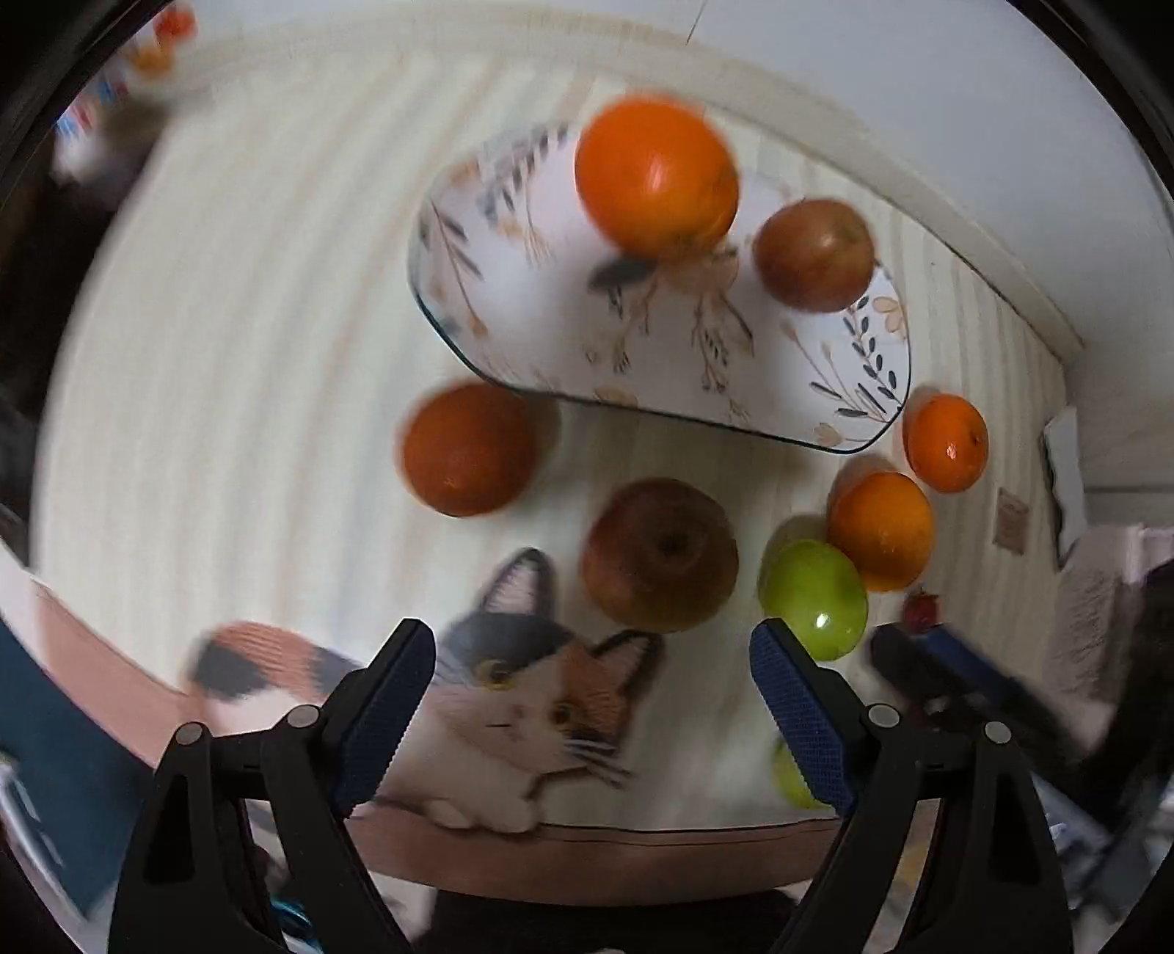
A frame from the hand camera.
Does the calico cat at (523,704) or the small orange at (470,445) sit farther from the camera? The calico cat is further.
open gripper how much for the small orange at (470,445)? That'd be about 5.4 cm.
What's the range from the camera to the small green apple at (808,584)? It's roughly 18.4 cm from the lens.
